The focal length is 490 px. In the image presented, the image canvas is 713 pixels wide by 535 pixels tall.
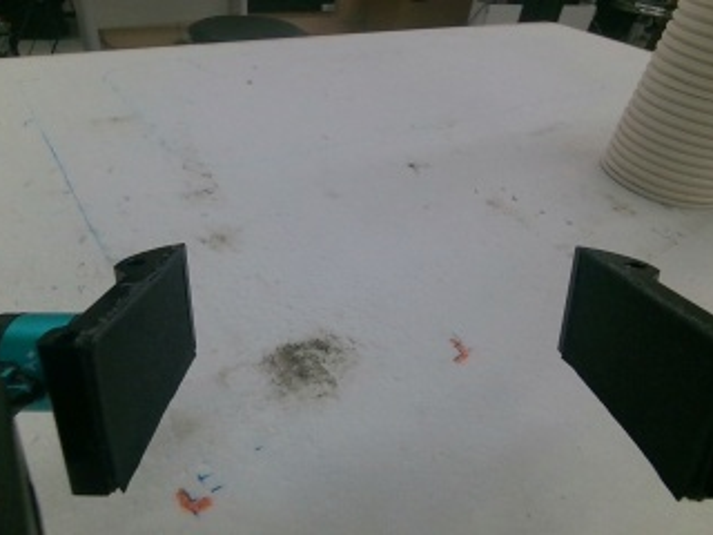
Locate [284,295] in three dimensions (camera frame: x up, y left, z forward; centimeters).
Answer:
(-1.1, 2.8, 18.2)

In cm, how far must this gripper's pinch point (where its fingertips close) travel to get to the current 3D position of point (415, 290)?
8.3

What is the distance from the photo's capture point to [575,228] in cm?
25.2

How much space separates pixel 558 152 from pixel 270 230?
217 mm

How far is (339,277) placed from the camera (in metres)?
0.20

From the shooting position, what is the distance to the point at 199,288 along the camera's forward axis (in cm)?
17.8

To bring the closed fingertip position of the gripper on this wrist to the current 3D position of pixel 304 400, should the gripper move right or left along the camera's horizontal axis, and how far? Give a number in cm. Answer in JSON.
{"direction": "left", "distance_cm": 2.0}

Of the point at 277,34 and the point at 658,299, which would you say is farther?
the point at 277,34

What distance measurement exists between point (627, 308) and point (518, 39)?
616mm

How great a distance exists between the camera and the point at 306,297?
0.18 m

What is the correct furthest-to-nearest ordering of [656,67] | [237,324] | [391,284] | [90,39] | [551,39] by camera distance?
1. [90,39]
2. [551,39]
3. [656,67]
4. [391,284]
5. [237,324]

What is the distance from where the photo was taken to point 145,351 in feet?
0.27

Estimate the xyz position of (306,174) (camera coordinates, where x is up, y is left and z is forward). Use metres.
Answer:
(0.049, 0.027, 0.257)

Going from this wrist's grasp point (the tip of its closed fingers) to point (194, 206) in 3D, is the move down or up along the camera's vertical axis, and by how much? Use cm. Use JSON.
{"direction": "up", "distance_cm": 3.6}

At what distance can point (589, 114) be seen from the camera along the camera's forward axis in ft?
1.34

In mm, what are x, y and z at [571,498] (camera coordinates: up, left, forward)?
(-63, -59, 135)

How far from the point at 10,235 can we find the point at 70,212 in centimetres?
2.5

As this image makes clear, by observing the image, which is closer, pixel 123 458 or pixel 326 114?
pixel 123 458

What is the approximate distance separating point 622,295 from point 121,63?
38.6 cm

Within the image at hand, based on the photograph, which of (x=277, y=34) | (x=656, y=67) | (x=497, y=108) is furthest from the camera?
(x=277, y=34)

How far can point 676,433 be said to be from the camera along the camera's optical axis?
0.246 ft

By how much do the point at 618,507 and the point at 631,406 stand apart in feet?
0.22

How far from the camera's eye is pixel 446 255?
0.22m

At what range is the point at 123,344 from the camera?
7.4cm

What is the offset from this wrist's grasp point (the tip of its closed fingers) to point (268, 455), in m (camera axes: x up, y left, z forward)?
(-0.044, 0.028, 0.016)

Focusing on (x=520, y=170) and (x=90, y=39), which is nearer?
(x=520, y=170)

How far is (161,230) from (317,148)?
4.55 inches
